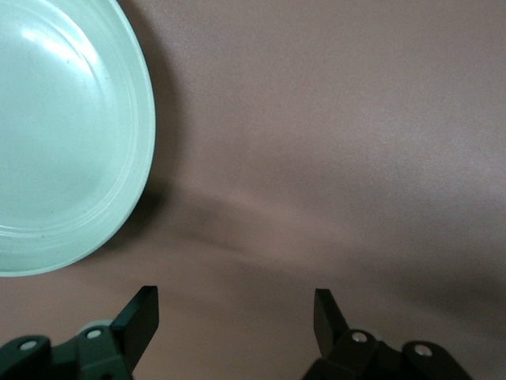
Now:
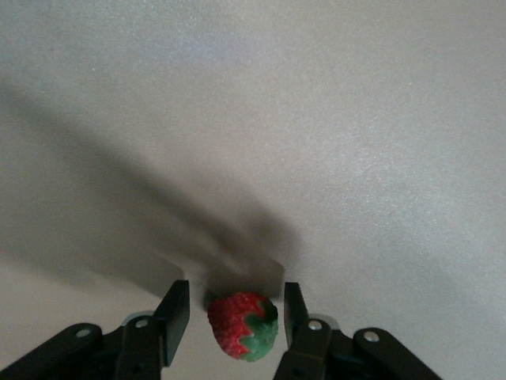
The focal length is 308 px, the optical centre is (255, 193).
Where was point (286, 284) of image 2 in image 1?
on the gripper
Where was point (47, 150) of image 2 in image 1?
[358, 318]
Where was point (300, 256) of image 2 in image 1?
out of view
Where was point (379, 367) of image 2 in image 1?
on the gripper
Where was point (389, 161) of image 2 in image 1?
out of view
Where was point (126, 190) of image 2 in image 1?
[404, 324]
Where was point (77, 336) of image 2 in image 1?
on the gripper
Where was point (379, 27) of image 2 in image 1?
out of view
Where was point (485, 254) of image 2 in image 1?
out of view
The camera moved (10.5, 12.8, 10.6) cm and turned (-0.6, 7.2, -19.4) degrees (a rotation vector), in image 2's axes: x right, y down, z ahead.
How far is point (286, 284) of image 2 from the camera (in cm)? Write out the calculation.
Match in image 1: it moves with the camera, so can't triangulate
Estimated depth ~ 15.5 cm
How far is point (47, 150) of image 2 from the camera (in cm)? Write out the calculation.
Match in image 1: (358, 318)
Lens distortion: small
Corrected for the turn = (358, 318) rotated by (0.6, -7.2, 19.4) degrees = (272, 331)
Disparity in x = 272 - 47 = 225 px
Pixels from centre = 272 - 255 = 17 px
Depth = (focal length * move right - pixels from centre * move ahead) / disparity = (308 * 10.5 - 17 * 10.6) / 225 = (3234 - 180.2) / 225 = 3053.8 / 225 = 13.6 cm
